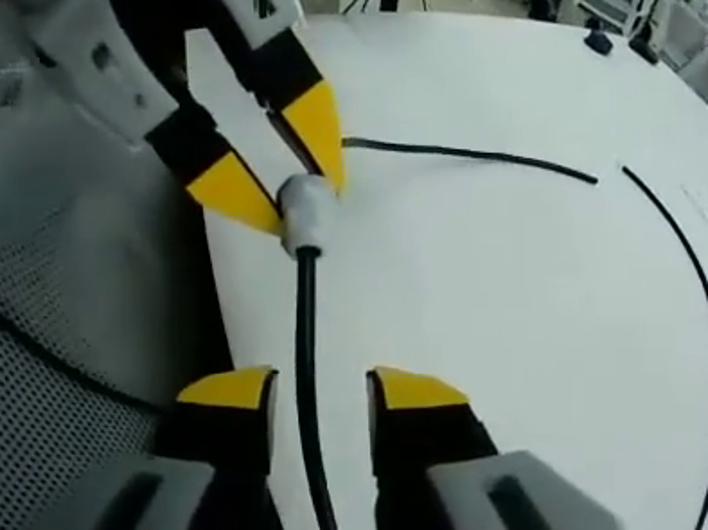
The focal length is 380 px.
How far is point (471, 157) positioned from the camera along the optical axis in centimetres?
33.2

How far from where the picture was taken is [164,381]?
0.613 feet

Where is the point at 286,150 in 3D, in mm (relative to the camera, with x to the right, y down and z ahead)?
(-57, -97, 307)

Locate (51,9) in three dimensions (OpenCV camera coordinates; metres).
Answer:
(-0.081, -0.065, 0.059)

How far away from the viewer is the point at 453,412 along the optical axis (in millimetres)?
83

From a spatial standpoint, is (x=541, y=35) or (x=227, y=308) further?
(x=541, y=35)

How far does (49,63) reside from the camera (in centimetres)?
7.1

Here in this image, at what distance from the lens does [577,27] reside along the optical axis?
2.114 feet

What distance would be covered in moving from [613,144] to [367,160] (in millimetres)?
342

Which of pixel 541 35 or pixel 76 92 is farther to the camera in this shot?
pixel 541 35

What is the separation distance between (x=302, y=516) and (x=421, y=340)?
129mm

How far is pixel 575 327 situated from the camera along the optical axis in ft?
0.823

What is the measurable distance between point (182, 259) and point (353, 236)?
0.401 ft

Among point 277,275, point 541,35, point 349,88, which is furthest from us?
point 541,35

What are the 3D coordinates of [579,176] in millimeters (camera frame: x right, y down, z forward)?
(239, -83, 341)

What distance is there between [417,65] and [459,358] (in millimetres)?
350

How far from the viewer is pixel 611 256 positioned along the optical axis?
29.3 cm

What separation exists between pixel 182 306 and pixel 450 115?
310mm

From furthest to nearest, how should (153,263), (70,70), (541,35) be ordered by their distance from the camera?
(541,35) → (153,263) → (70,70)

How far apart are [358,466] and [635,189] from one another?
40.8 cm

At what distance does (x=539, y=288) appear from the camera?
10.47 inches

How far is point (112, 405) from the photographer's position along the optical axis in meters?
0.144

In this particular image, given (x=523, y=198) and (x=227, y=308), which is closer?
(x=227, y=308)
